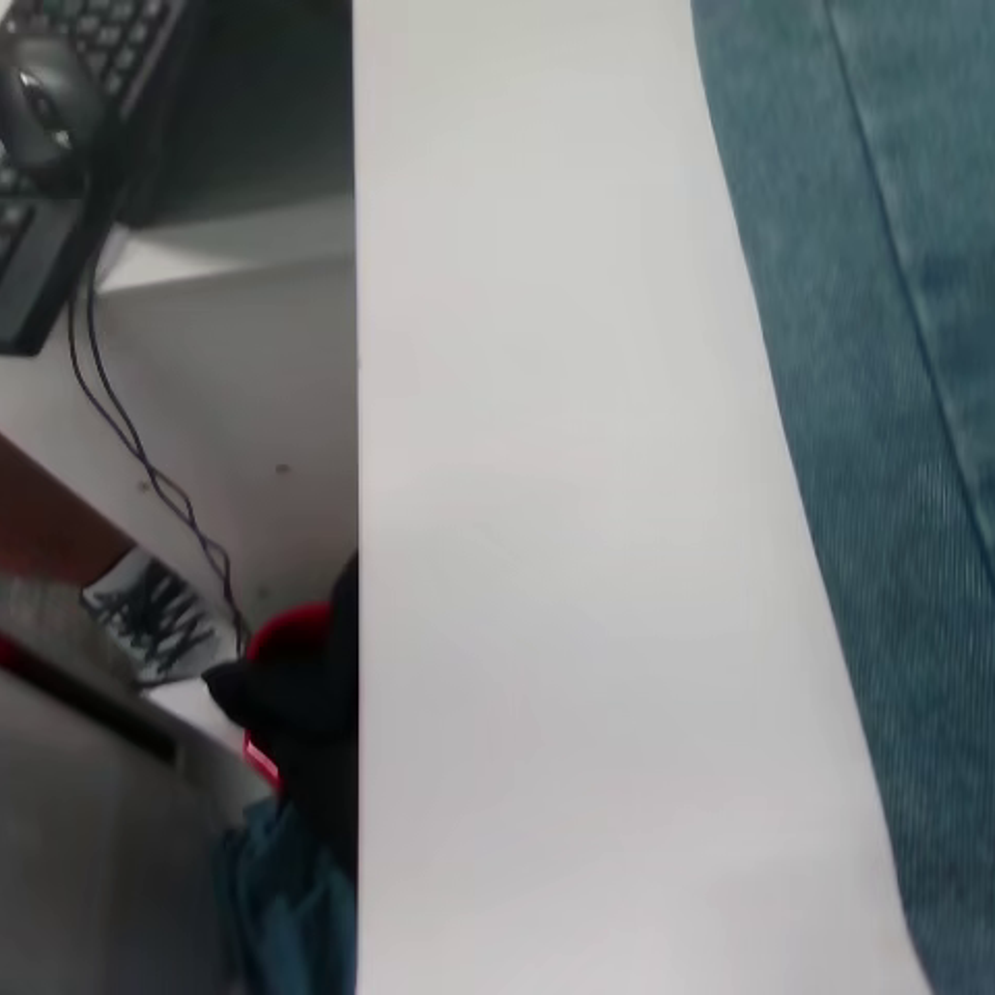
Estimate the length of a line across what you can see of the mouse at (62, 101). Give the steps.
Actual span ≈ 5.8 cm
Opposite edges: (1, 137), (96, 82)
Span in the image = √((96 - 1)² + (137 - 82)²) = 110 px
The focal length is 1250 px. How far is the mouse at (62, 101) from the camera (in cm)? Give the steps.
Depth = focal length × actual span / span in the image = 1250 × 5.8 / 110 = 65.9 cm
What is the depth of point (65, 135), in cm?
64.6
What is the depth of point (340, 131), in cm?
63.2
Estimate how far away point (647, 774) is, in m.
0.23
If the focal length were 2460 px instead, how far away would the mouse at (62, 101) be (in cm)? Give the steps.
Depth = focal length × actual span / span in the image = 2460 × 5.8 / 110 = 129.7 cm
